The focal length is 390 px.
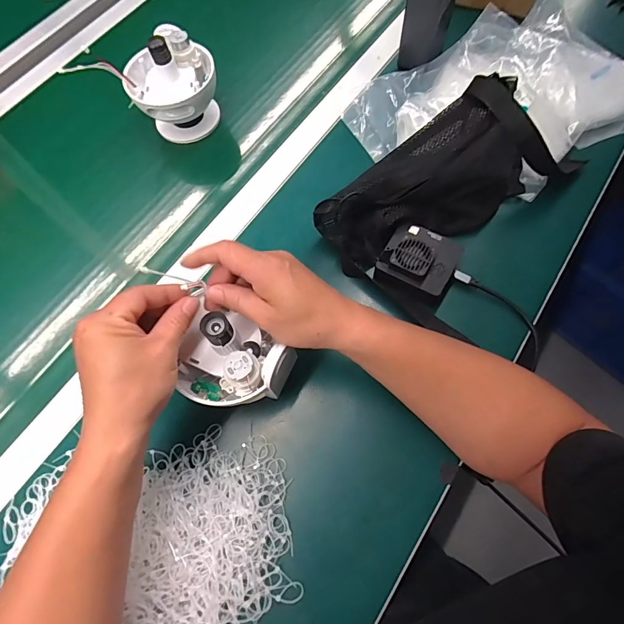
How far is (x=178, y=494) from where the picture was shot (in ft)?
1.17

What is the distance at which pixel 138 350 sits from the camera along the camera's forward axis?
0.913ft

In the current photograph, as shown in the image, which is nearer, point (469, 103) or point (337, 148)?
point (469, 103)

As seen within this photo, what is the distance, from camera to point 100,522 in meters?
0.26

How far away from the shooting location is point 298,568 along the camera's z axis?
351 mm

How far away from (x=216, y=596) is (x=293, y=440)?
142mm

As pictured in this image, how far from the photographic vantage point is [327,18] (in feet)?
1.99

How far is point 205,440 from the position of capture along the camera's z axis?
0.39 meters

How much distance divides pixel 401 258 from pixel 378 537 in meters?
0.27

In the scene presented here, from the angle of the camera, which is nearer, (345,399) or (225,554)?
(225,554)

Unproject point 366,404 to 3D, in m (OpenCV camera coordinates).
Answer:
(0.056, 0.095, 0.398)

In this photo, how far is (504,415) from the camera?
0.31 m

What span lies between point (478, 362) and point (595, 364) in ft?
3.23

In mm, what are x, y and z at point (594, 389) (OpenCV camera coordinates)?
(821, 225, 1126)

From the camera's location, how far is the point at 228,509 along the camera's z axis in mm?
354

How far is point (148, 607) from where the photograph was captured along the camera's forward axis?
1.058ft

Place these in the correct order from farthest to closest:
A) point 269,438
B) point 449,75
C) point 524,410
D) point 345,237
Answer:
point 449,75
point 345,237
point 269,438
point 524,410

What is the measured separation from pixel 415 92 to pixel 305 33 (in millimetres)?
217

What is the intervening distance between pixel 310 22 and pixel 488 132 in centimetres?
39.3

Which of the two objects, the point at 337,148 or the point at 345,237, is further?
the point at 337,148

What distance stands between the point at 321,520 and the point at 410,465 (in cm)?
9.9

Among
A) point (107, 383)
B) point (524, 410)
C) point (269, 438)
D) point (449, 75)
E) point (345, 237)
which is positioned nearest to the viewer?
point (107, 383)

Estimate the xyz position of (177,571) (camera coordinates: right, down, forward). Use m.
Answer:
(-0.113, 0.219, 0.327)
